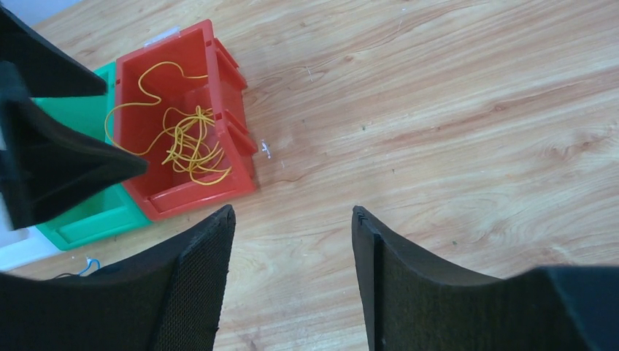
Of the two candidates, the green bin near 106,216 and the red bin near 164,191, the one nearest the TCP is the red bin.
